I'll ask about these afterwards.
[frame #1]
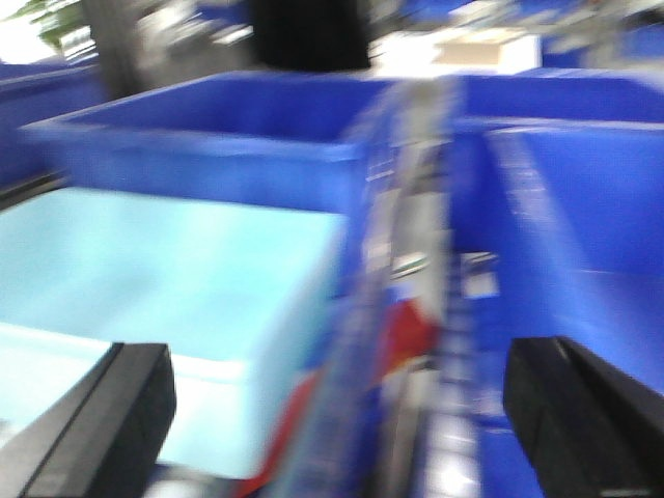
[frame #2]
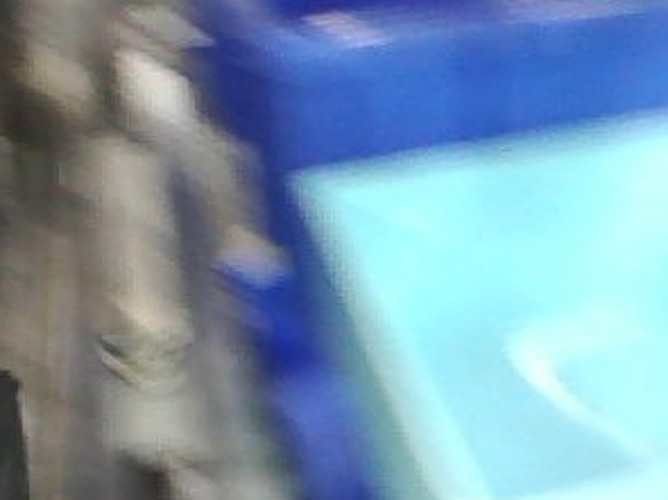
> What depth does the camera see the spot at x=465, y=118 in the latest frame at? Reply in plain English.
From where the picture was taken, the spot at x=465, y=118 in the latest frame is about 20.3in away.
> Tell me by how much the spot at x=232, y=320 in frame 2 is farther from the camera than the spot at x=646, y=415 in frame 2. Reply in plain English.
Taking the spot at x=646, y=415 in frame 2 as the reference, the spot at x=232, y=320 in frame 2 is farther away by 5.0in.
